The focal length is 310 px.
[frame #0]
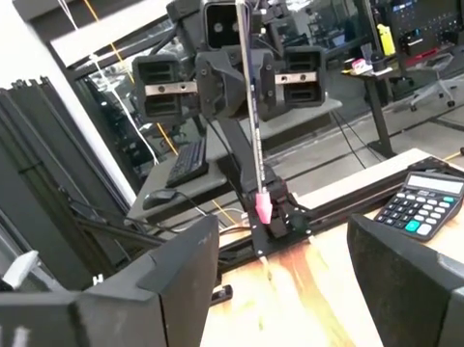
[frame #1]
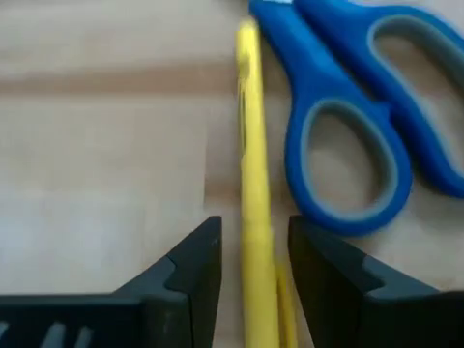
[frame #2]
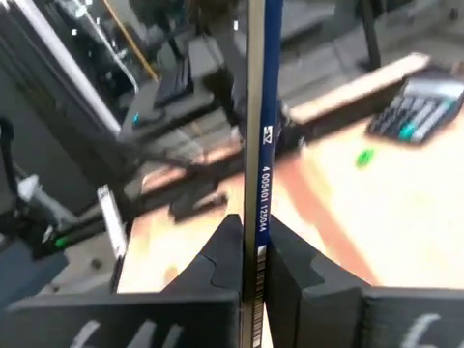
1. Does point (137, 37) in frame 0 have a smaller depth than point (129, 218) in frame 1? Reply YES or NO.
NO
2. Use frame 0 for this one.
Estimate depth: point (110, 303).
4 cm
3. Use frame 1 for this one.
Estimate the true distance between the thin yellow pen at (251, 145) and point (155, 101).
5 cm
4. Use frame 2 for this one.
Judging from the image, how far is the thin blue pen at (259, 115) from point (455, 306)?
5 cm
